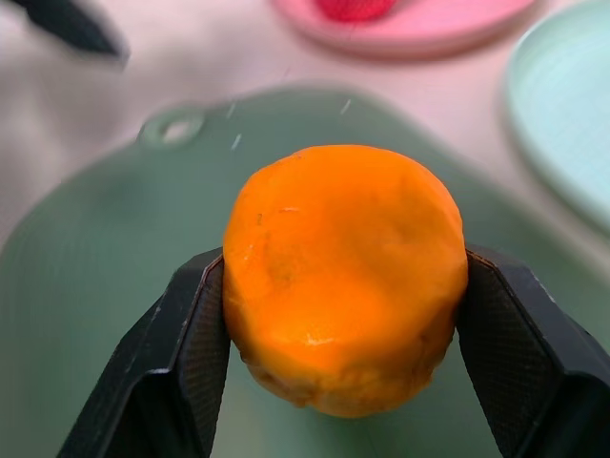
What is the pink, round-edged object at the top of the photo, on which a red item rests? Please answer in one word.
Plate
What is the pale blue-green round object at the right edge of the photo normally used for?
It is normally used for holding or serving food.
nearer the camera? the spot at pixel <54, 98> or the orange rounded fruit seen at <342, 277>
Tell me briefly.
Should be the orange rounded fruit seen at <342, 277>.
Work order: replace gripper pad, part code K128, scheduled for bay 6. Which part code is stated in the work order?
Part code K128
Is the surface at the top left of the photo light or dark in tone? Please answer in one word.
Light
